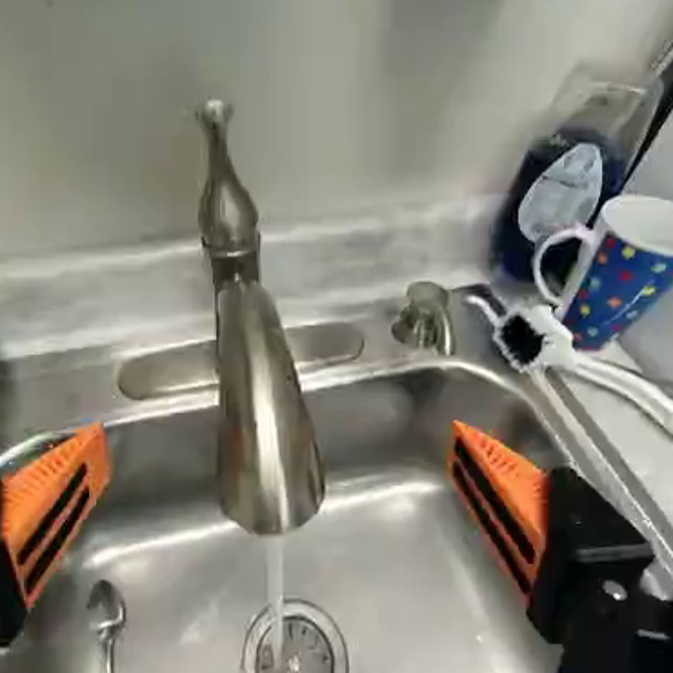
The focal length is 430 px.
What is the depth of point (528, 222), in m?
0.456
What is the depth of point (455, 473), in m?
0.174
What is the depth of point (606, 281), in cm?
40.0
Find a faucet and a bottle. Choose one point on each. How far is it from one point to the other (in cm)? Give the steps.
Faucet: pixel (270, 481), depth ≈ 19.1 cm
Bottle: pixel (573, 170), depth ≈ 40.1 cm
Offset in the image plane ≈ 35.5 cm
Depth offset = 40.1 - 19.1 = 21.0 cm
Total distance = √(offset in the image plane² + depth offset²) = √(35.5² + 21.0²) = 41.2 cm
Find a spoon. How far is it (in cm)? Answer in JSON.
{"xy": [104, 606], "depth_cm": 48.3}
